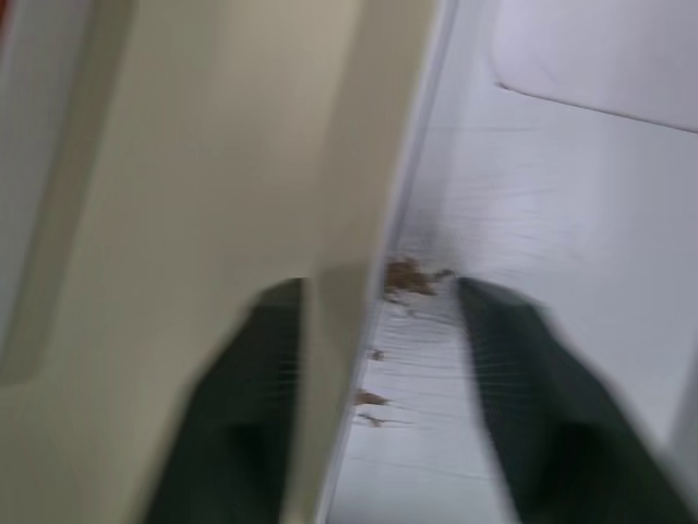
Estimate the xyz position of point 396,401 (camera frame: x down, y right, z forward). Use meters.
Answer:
(0.036, 0.014, 0.110)

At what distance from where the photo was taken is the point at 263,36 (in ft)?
0.366

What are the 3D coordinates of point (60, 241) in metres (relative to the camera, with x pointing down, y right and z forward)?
(-0.005, -0.078, 0.117)

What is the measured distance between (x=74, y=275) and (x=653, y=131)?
155mm

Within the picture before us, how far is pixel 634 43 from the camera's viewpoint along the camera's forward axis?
0.103 meters

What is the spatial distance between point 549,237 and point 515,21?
2.12 inches

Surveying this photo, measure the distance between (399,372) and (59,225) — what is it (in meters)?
0.100

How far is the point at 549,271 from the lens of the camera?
107 mm

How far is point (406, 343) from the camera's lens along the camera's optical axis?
0.355ft

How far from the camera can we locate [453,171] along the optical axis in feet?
0.350

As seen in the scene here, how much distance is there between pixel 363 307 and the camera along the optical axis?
10.7 centimetres

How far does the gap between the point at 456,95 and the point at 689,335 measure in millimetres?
83

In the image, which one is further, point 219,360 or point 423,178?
point 423,178

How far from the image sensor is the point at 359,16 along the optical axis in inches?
4.21

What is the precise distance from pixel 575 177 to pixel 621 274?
0.027 meters

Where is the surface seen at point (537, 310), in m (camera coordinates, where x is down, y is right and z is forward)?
(0.009, 0.036, 0.080)

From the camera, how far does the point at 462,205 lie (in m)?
0.107

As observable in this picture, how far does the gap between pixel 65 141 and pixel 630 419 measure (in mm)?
141

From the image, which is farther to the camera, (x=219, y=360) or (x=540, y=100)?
(x=540, y=100)

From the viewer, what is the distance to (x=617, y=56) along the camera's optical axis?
104 mm
